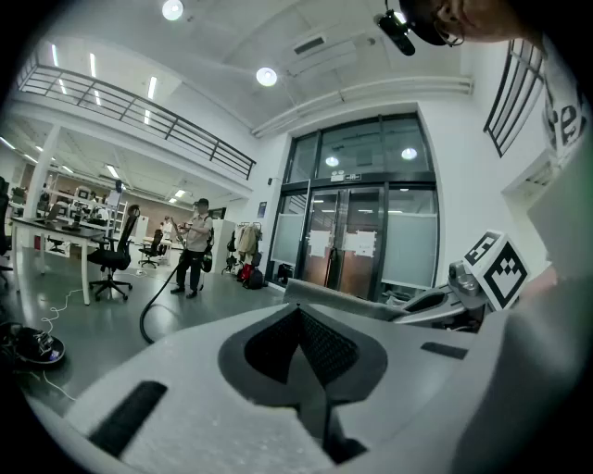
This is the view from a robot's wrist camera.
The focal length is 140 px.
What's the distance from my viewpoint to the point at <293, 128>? 3.73 meters
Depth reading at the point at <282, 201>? 3.90 meters
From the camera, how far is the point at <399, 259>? 2.08 meters
